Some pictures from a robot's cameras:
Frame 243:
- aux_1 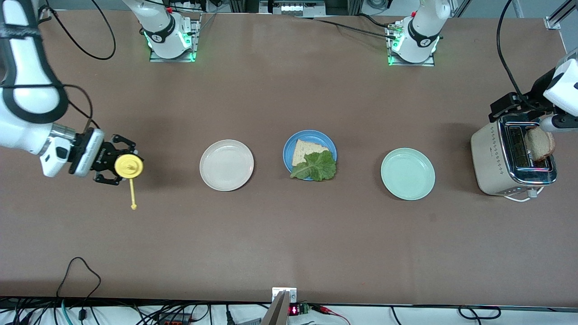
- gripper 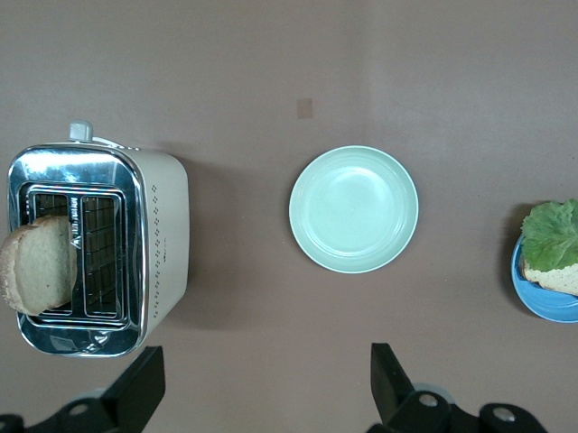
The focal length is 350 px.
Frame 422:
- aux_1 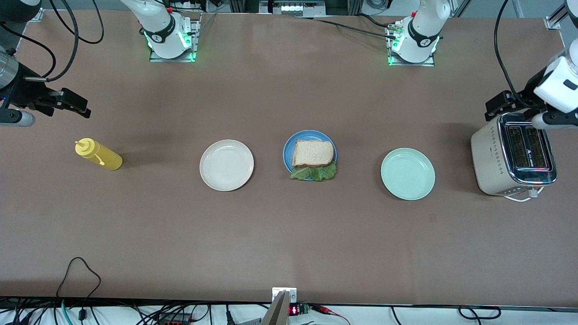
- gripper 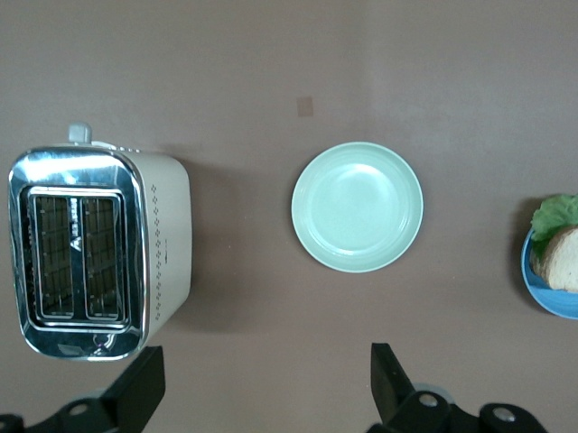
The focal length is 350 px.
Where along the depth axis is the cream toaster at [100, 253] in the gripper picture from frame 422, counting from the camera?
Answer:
Around 410 mm.
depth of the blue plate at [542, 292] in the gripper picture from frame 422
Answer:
Around 553 mm.
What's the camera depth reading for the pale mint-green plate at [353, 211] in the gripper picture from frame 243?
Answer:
Around 554 mm.
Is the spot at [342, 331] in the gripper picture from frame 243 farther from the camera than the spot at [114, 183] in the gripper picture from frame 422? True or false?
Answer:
True.
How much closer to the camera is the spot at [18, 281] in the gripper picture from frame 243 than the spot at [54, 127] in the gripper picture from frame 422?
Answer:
200 mm.
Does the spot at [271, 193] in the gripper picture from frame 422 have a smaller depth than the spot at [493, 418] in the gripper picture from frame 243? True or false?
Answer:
False.
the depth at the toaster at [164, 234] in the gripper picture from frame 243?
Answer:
Around 438 mm.
